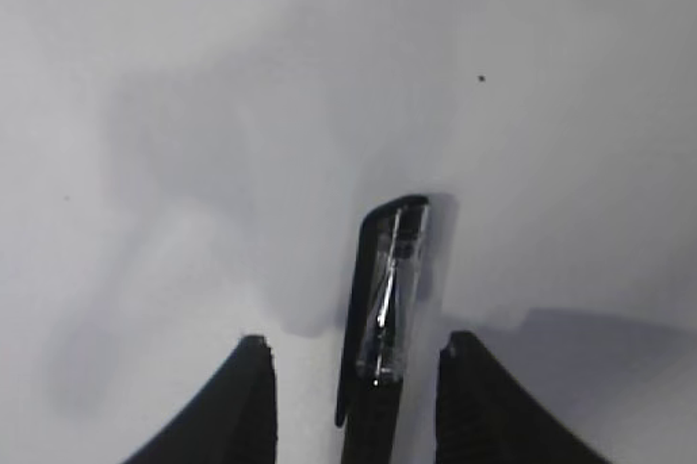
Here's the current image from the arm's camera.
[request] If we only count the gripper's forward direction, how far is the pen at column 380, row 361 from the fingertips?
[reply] 1.2 cm
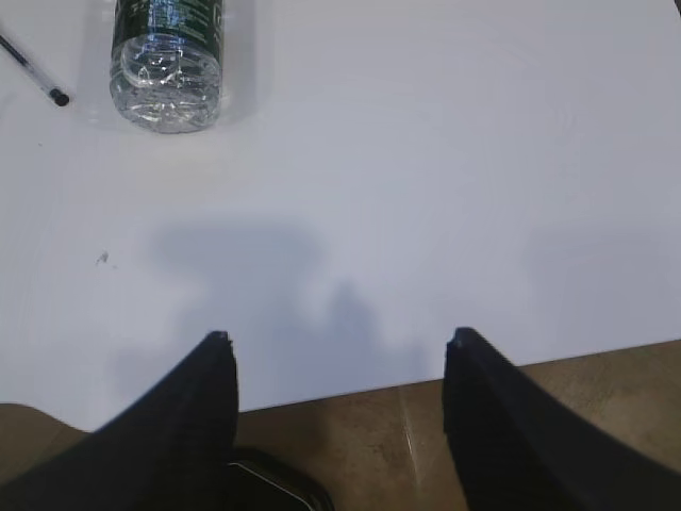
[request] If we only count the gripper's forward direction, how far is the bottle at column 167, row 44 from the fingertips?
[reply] 20.5 cm
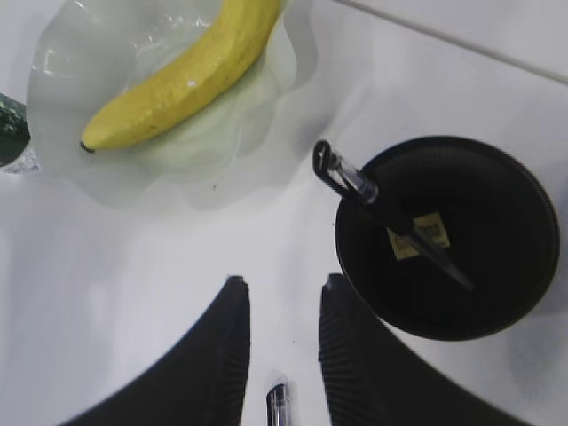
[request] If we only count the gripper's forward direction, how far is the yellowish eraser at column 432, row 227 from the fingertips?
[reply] 11.7 cm
